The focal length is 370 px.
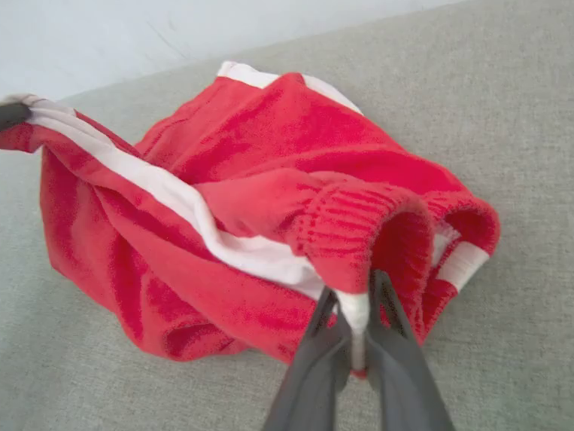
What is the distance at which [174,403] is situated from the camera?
0.181 meters

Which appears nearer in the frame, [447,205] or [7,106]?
[447,205]

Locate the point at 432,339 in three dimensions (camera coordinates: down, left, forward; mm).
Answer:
(48, -56, 135)

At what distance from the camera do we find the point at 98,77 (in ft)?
2.434

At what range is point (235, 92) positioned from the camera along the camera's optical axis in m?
0.298

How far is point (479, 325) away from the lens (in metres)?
0.128

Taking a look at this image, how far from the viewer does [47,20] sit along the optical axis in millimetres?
649

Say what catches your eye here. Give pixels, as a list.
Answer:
- ribbed elastic waistband (347, 219)

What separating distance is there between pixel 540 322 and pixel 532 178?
67mm

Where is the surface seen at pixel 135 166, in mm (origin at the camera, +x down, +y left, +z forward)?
(-25, 79, 218)

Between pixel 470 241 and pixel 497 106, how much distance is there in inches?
3.72

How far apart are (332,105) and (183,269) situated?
0.120m

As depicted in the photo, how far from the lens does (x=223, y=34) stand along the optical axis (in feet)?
1.804

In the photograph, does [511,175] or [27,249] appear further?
[27,249]

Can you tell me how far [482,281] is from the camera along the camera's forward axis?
136 millimetres

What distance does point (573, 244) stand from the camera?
0.126 meters

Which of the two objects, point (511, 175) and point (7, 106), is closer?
point (511, 175)

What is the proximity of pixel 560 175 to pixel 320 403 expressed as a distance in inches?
5.86
